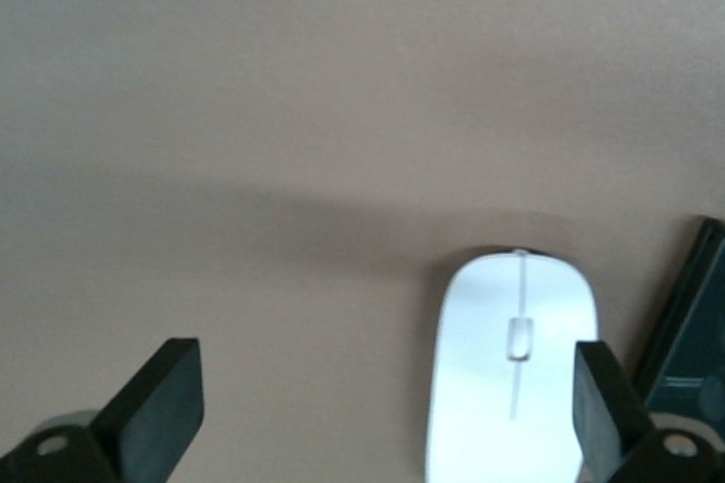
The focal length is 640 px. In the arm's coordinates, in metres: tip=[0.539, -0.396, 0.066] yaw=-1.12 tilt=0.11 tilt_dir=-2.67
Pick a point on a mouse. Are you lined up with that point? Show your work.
Mouse: pixel (516, 313)
Spot straight below the gripper: (400, 278)
Gap right in the picture ≈ 0.040 m
Gap up in the picture ≈ -0.005 m
Picture right, in the arm's axes = (cos(yaw), sin(yaw)) = (cos(-1.12), sin(-1.12)) = (0.436, -0.900)
Picture up, in the arm's axes = (-sin(yaw), cos(yaw)) = (0.900, 0.436)
Move = gap right × picture right + gap up × picture up = 0.040 × (0.436, -0.900) + (-0.005) × (0.900, 0.436) = (0.013, -0.038) m
Goal = tip + move = (0.539, -0.396) + (0.013, -0.038) = (0.552, -0.434) m
Distance to move = √(0.013² + (-0.038)²) = 0.040 m
Lined up (within 0.02 m)? 0.040 ≥ 0.02, so no
